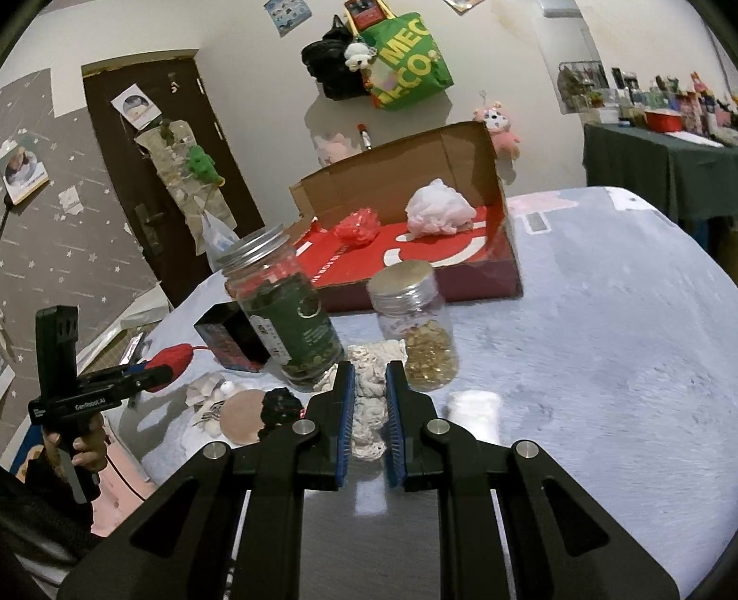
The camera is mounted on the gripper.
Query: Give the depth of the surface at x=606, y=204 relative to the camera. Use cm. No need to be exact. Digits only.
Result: 29
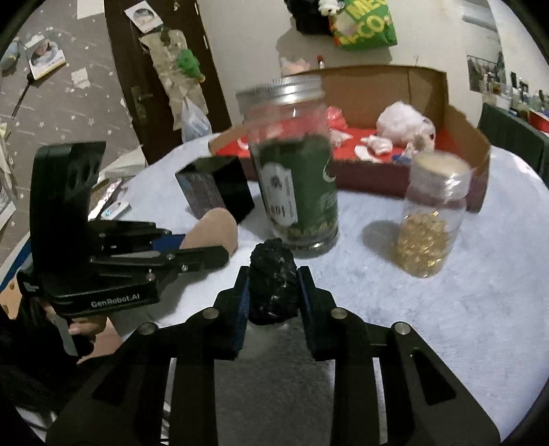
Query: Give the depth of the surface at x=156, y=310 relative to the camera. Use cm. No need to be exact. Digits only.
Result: 14
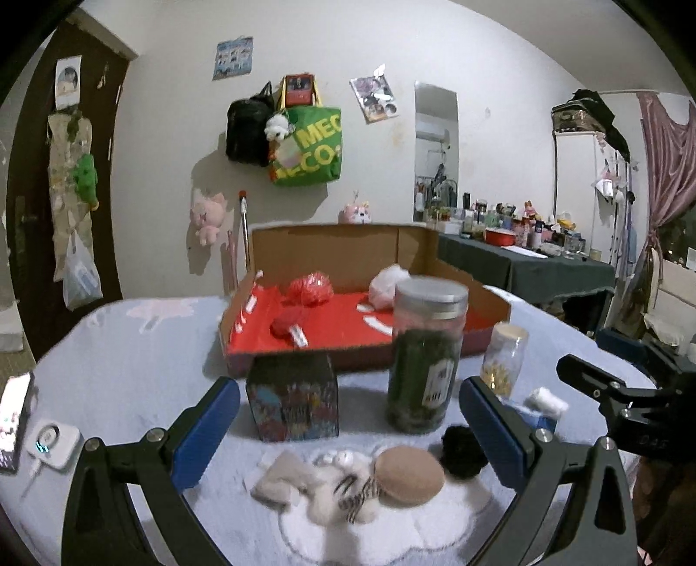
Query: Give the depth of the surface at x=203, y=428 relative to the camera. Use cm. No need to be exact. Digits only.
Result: 7
